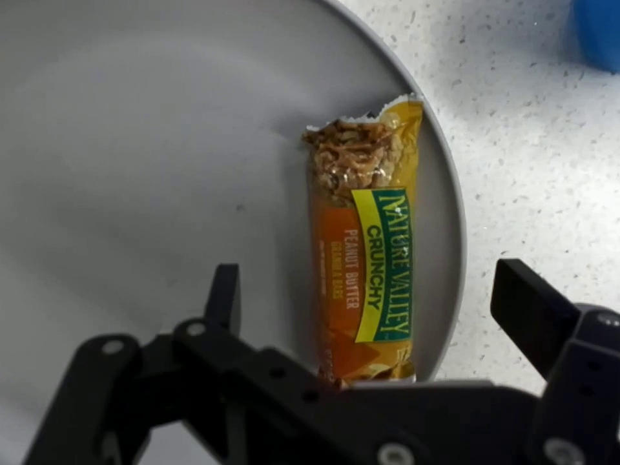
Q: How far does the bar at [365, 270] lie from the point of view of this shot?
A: 20 cm
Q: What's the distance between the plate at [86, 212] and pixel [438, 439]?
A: 18 cm
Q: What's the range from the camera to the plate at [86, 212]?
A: 21 cm
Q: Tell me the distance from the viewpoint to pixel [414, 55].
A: 20 cm
